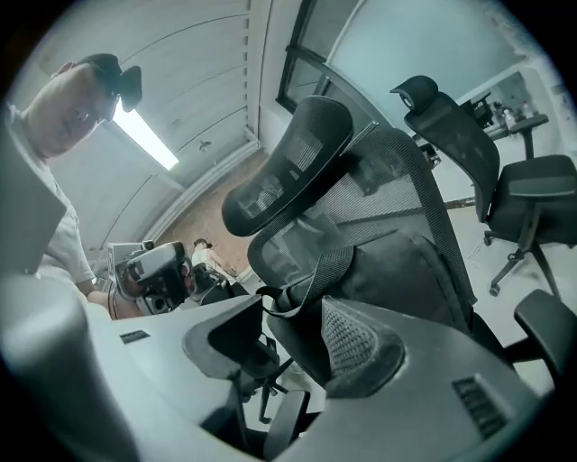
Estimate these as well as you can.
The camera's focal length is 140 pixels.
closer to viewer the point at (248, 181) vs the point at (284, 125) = The point at (248, 181)
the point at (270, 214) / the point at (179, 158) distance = 2.6 m
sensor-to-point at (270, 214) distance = 0.3 m
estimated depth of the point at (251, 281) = 2.3 m
